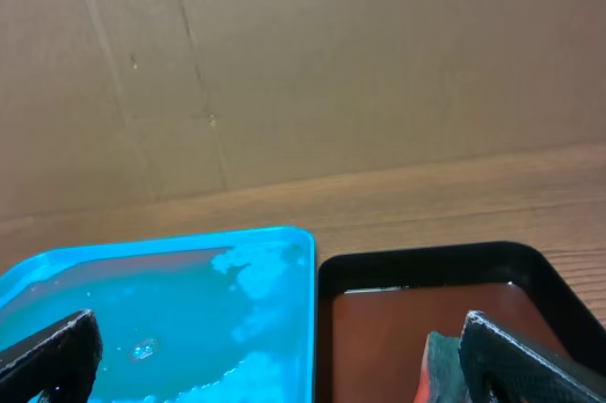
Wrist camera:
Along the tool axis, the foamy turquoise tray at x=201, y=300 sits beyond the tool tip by 24.0 cm.
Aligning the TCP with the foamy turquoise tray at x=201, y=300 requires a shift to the left.
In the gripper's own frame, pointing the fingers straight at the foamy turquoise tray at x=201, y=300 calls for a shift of 8.3 cm left and 19.6 cm down.
